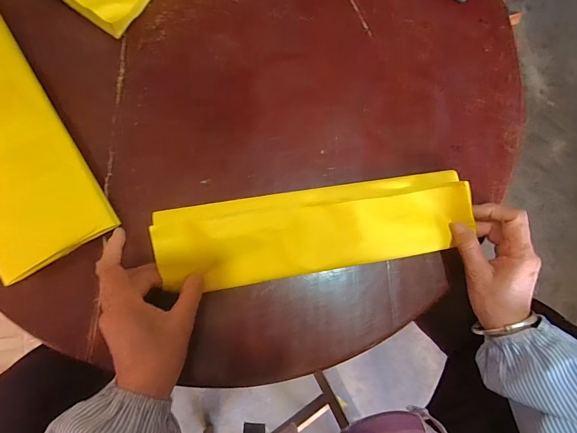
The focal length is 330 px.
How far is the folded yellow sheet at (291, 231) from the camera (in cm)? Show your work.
Edge pixels: (153, 255), (472, 208)
Physical size ≈ 35.4 cm
Size in the image = √((472 - 153)² + (255 - 208)²) = 322 px
Depth = focal length × physical size / size in the image = 330 × 35.4 / 322 = 36.3 cm
